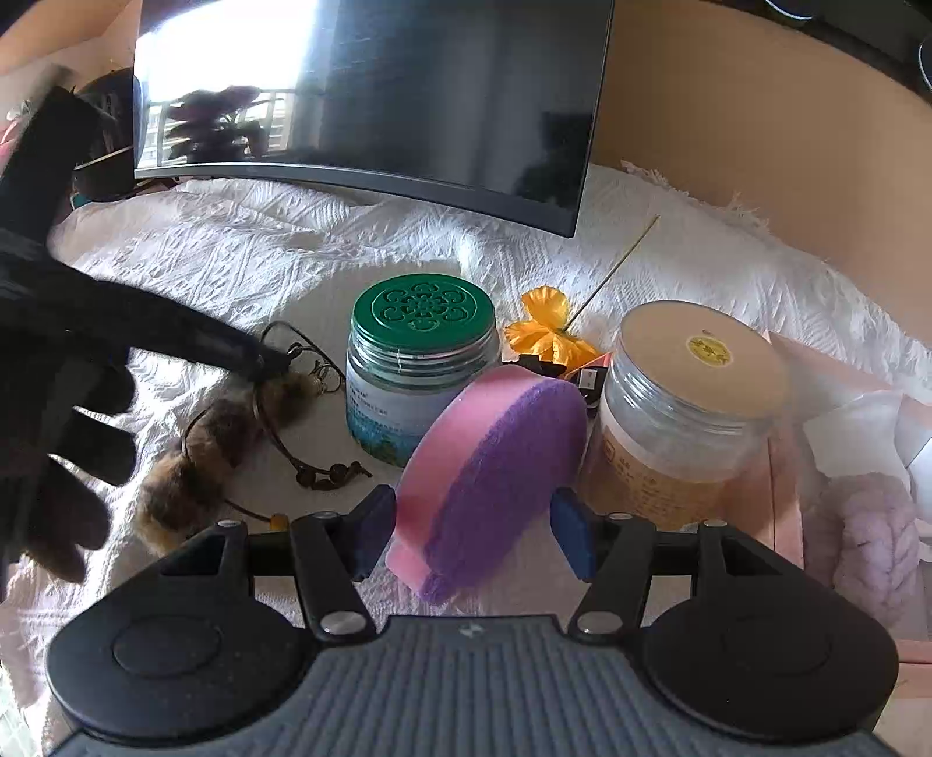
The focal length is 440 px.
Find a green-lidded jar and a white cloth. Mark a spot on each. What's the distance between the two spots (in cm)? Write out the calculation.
Green-lidded jar: at (423, 361), depth: about 18.0 cm
White cloth: at (292, 251), depth: about 31.2 cm
Offset across the image: about 15.8 cm
Depth offset = 31.2 - 18.0 = 13.2 cm
Straight-line distance = sqrt(offset across the image^2 + depth offset^2) = sqrt(15.8^2 + 13.2^2) = 20.6 cm
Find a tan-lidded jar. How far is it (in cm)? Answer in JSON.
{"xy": [694, 408], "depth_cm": 13.2}
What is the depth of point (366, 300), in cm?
20.0
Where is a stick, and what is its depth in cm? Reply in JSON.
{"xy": [615, 269], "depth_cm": 32.2}
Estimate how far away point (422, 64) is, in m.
0.253
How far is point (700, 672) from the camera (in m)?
0.042
